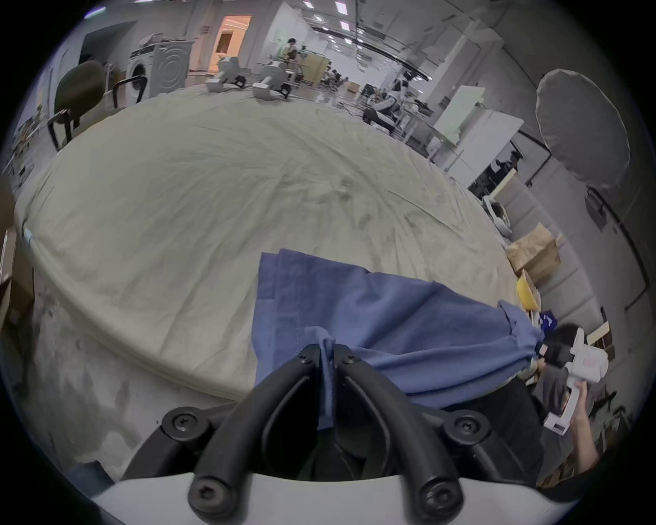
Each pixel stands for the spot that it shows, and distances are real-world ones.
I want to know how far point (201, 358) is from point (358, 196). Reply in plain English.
The real-world distance between point (201, 358) and point (358, 196) is approximately 0.297m.

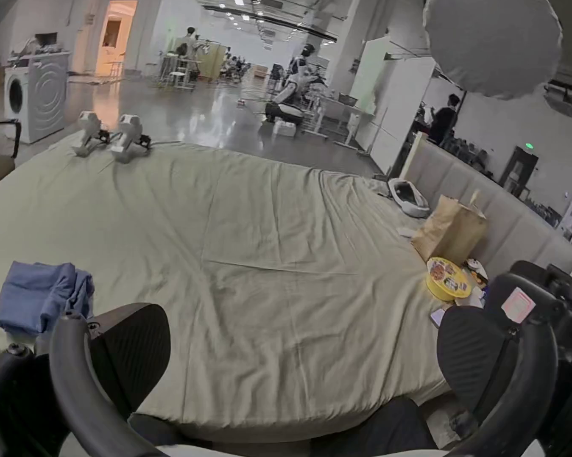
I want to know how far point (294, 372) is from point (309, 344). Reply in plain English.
The real-world distance between point (294, 372) and point (309, 344) is approximately 0.074m.

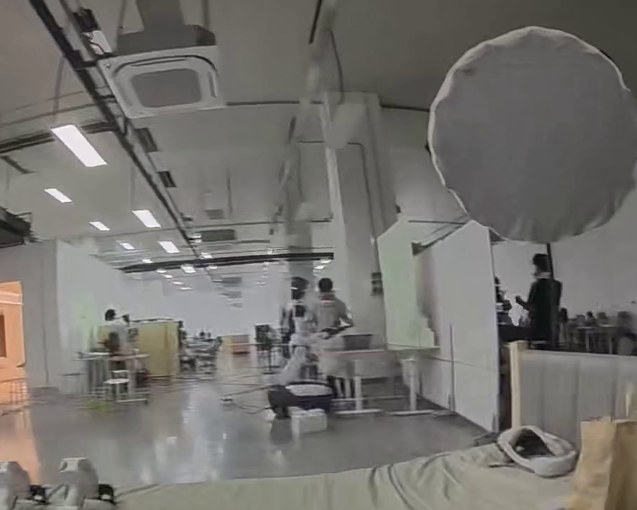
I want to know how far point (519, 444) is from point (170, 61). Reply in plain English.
The real-world distance between point (519, 444) and point (170, 61) is approximately 3.484m.

